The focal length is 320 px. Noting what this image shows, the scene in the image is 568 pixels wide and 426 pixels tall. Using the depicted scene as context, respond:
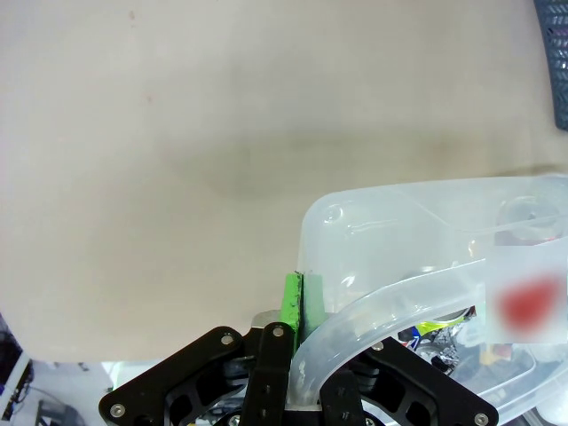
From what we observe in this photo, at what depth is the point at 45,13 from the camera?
221mm

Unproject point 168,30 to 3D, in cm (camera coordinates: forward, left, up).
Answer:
(26.1, 11.2, 18.1)

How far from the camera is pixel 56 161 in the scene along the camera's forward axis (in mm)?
287

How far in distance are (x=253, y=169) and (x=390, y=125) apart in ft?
0.520

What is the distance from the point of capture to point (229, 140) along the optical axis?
315mm

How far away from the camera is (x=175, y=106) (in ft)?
0.957

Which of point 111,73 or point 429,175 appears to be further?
point 429,175

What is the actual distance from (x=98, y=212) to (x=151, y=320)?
159 mm

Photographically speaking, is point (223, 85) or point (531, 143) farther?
point (531, 143)

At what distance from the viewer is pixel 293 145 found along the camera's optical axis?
1.074ft

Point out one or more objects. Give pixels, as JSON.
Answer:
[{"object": "dark blue lattice basket", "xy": [556, 62]}]

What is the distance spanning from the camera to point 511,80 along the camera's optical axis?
1.092 ft

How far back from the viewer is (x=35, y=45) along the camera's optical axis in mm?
233

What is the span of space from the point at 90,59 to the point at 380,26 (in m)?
0.302

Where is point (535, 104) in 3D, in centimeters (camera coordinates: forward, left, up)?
(35.2, -37.4, 16.9)

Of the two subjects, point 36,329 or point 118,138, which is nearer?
point 118,138

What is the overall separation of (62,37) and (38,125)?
0.323ft

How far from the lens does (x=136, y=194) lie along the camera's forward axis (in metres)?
0.319
